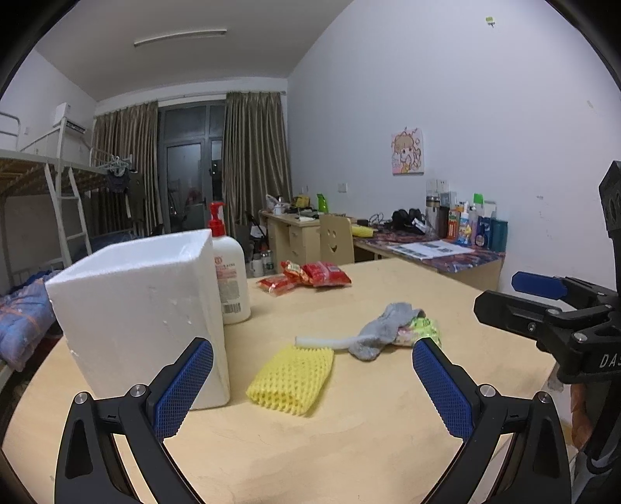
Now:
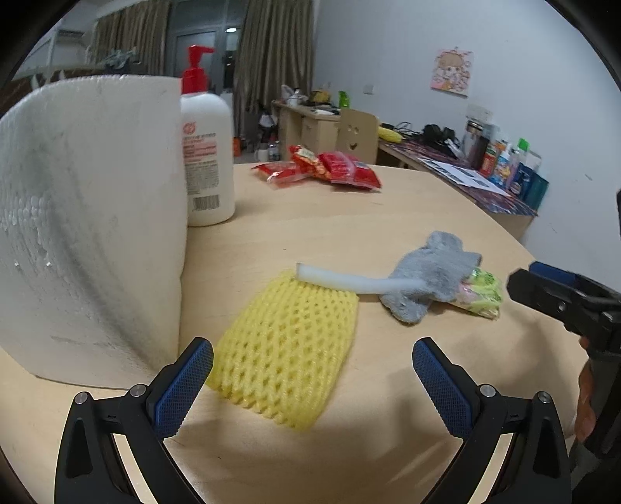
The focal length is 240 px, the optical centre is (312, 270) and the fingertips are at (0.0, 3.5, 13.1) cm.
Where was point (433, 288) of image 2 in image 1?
[381, 337]
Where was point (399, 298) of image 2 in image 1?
[356, 345]
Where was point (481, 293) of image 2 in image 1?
[419, 332]
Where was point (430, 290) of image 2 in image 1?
[377, 338]
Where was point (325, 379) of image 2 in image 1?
[312, 392]
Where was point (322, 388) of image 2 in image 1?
[310, 395]
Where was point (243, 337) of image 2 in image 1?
[266, 376]
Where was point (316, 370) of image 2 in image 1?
[307, 388]
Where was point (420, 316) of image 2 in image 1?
[374, 354]
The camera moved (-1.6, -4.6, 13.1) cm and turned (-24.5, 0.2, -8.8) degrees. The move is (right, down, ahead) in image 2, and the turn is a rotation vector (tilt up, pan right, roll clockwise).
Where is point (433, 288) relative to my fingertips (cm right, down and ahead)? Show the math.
In image 1: (381, 337)
Lens distortion: too large to triangulate
Depth ≈ 17.7 cm
Right of the camera ≈ 9.9 cm
Down from the camera ≈ 1.5 cm
From the fingertips = (right, down, depth) - fingertips = (9.9, 1.5, 17.7) - (0.0, 3.5, 13.1) = (9.9, -2.0, 4.6) cm
If I closed now, would that point be between the fingertips? no
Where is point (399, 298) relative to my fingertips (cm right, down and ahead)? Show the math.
In image 1: (356, 345)
Lens distortion: too large to triangulate
Depth ≈ 17.4 cm
Right of the camera ≈ 6.7 cm
Down from the camera ≈ 2.2 cm
From the fingertips = (right, down, depth) - fingertips = (6.7, 2.2, 17.4) - (0.0, 3.5, 13.1) = (6.7, -1.3, 4.3) cm
If I closed now, would that point be between the fingertips? no
